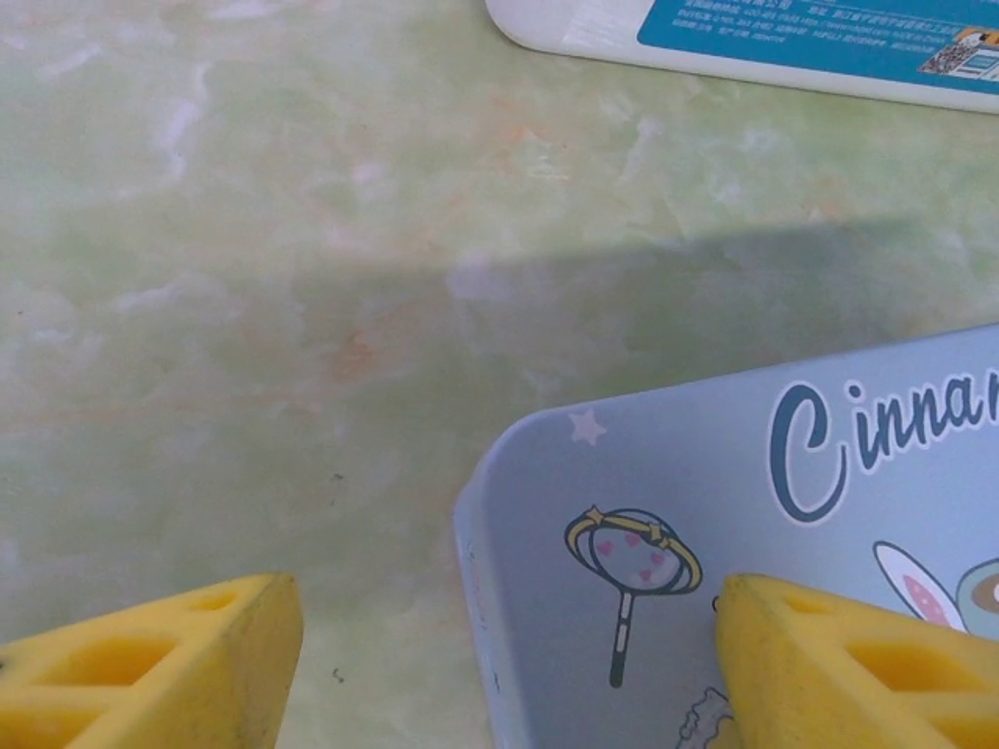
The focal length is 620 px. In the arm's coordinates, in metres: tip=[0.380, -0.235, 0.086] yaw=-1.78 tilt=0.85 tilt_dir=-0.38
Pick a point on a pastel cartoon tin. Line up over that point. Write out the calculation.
Pastel cartoon tin: pixel (732, 529)
Spot straight below the gripper: (506, 565)
Gap right in the image ≈ 0.036 m
Gap up in the image ≈ 0.007 m
Image right, in the arm's axes = (cos(yaw), sin(yaw)) = (cos(-1.78), sin(-1.78)) = (-0.208, -0.978)
Image up, in the arm's axes = (-sin(yaw), cos(yaw)) = (0.978, -0.208)
Move = gap right · image right + gap up · image up = 0.036 · (-0.208, -0.978) + 0.007 · (0.978, -0.208) = (-0.001, -0.037) m
Goal = tip + move = (0.380, -0.235) + (-0.001, -0.037) = (0.379, -0.272) m
Length of the move = √((-0.001)² + (-0.037)²) = 0.037 m
Lined up already (within 0.02 m)? 0.037 ≥ 0.02, so no
